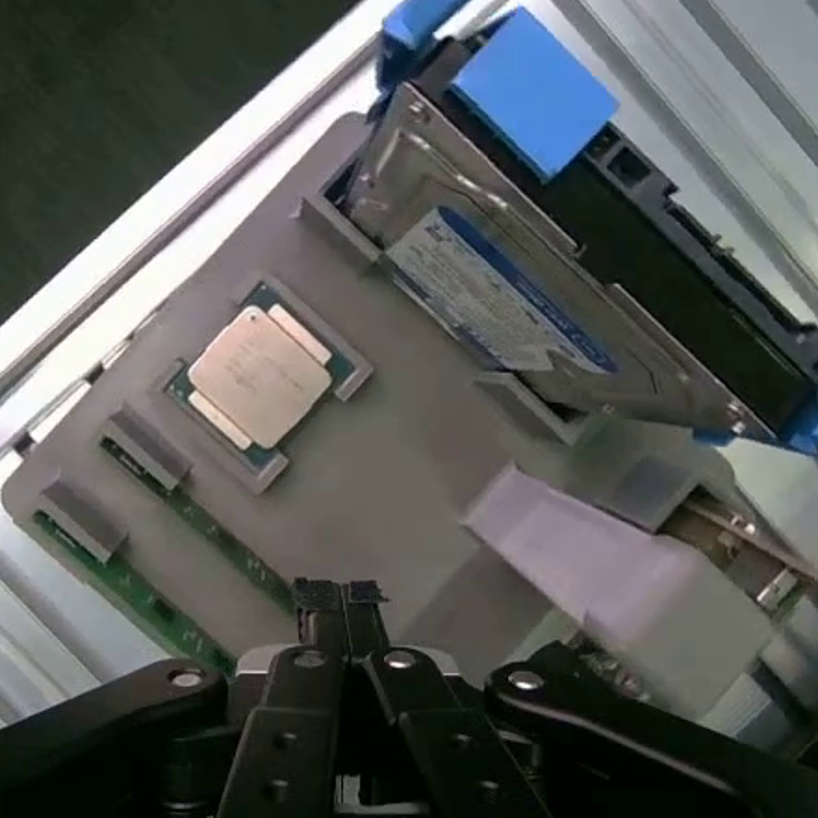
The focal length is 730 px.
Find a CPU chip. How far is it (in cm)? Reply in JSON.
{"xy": [258, 379], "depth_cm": 26.9}
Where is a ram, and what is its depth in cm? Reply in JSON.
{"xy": [134, 587], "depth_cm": 27.3}
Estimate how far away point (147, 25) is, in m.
1.114
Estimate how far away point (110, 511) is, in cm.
28.2
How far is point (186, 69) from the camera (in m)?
1.115
